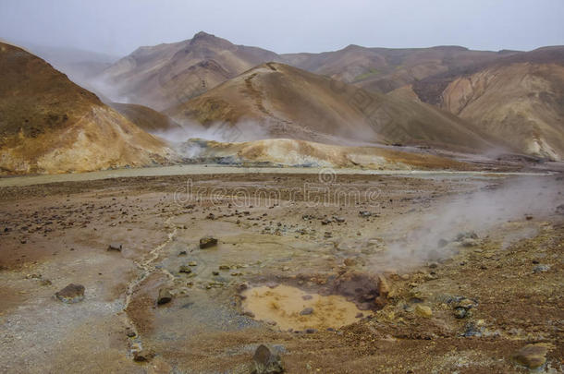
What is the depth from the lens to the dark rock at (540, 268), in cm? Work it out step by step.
Edges: (533, 268), (550, 268)
Real size parallel to the image plane: about 25.1 cm
Apparent size = 550 - 533 = 17 px
Focal length: about 360 px
Distance from the camera = focal length * real size / apparent size = 360 * 25.1 / 17 = 531.5 cm
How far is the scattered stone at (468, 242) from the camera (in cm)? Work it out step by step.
Edges: (461, 242), (477, 242)
Real size parallel to the image plane: about 31.8 cm
Apparent size = 477 - 461 = 16 px
Distance from the camera = focal length * real size / apparent size = 360 * 31.8 / 16 = 715.5 cm
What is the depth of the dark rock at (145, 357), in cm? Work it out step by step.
Edges: (133, 355), (154, 355)
Real size parallel to the image plane: about 24.7 cm
Apparent size = 154 - 133 = 21 px
Distance from the camera = focal length * real size / apparent size = 360 * 24.7 / 21 = 423.4 cm
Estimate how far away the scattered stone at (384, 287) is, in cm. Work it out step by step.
Edges: (383, 276), (384, 297)
Real size parallel to the image plane: about 33.4 cm
Apparent size = sqrt((384 - 383)^2 + (297 - 276)^2) = 21 px
Distance from the camera = focal length * real size / apparent size = 360 * 33.4 / 21 = 572.6 cm
